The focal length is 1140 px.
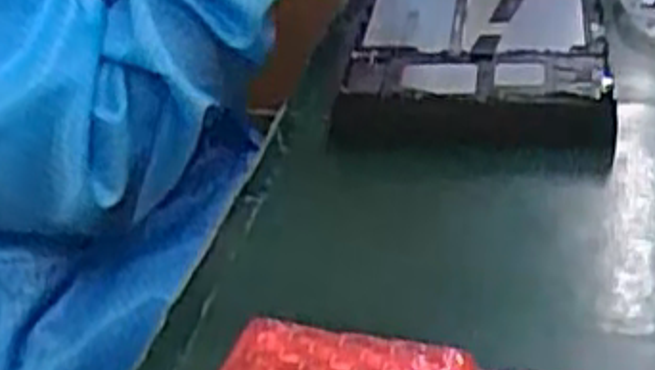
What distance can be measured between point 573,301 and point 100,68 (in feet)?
0.99

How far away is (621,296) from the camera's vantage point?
48.5 centimetres

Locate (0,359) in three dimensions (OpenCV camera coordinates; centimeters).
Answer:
(-19.3, 10.5, 70.8)

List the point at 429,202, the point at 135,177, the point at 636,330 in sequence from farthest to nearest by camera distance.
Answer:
the point at 135,177
the point at 429,202
the point at 636,330

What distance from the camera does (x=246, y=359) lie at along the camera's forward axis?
42.9 cm

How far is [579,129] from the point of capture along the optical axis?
608 millimetres

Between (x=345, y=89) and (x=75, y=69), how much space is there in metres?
0.14

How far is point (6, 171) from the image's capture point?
2.046 ft

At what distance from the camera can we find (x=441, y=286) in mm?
555

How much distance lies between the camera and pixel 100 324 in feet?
2.43

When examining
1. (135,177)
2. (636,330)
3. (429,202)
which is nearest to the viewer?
(636,330)

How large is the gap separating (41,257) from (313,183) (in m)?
0.18

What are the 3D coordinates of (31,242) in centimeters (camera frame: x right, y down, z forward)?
(-17.1, 3.4, 69.4)

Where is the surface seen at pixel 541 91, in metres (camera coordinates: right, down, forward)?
(0.118, -0.052, 0.625)

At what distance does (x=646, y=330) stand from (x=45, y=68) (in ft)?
1.13

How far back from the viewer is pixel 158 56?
25.46 inches

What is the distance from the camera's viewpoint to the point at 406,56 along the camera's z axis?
26.49 inches

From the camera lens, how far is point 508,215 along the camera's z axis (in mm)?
553

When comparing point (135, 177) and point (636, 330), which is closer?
point (636, 330)

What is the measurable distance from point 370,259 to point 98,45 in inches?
7.69

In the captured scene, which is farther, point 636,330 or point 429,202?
point 429,202

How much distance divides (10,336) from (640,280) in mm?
397

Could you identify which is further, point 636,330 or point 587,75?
point 587,75
